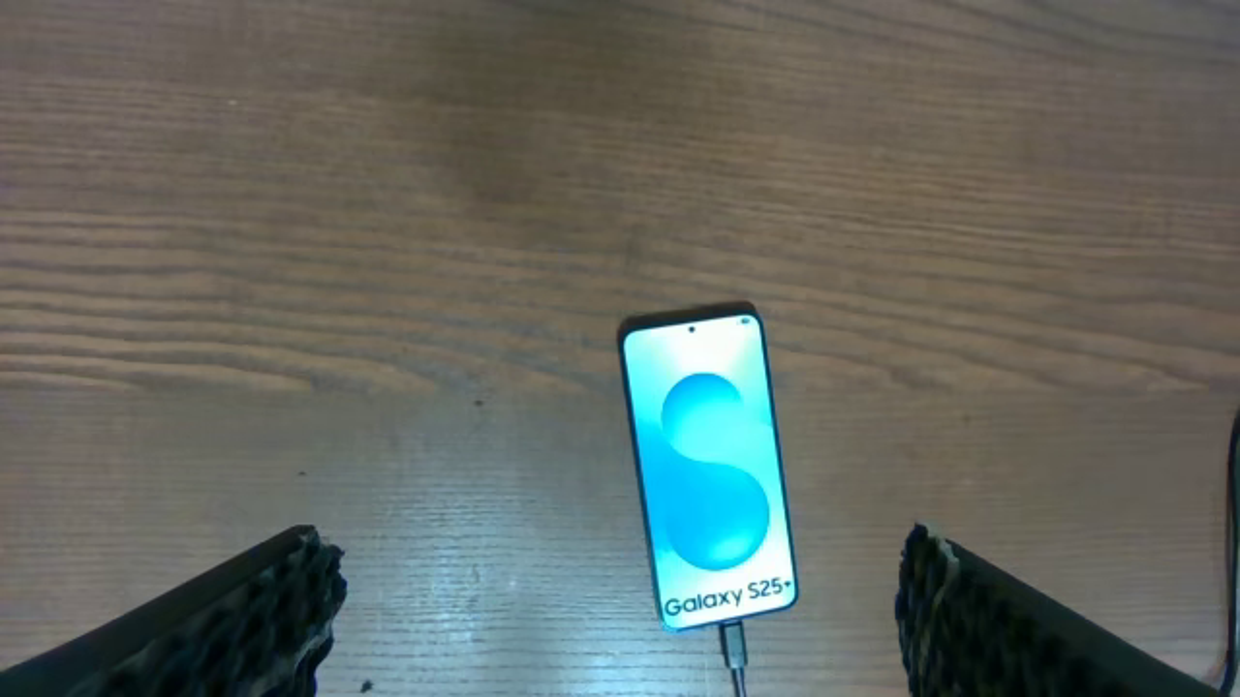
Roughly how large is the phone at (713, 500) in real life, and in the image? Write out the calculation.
Physical size ~ 16.0 cm
Endpoints: (687, 310), (730, 619)
Apparent size = sqrt((730 - 687)**2 + (619 - 310)**2) = 312 px
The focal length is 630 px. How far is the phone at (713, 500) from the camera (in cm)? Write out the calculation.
Depth = focal length * physical size / apparent size = 630 * 16.0 / 312 = 32.3 cm
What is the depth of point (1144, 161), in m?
0.370
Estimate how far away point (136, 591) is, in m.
0.289
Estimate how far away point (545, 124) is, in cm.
31.6
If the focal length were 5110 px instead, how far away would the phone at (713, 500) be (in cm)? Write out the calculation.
Depth = focal length * physical size / apparent size = 5110 * 16.0 / 312 = 262.1 cm
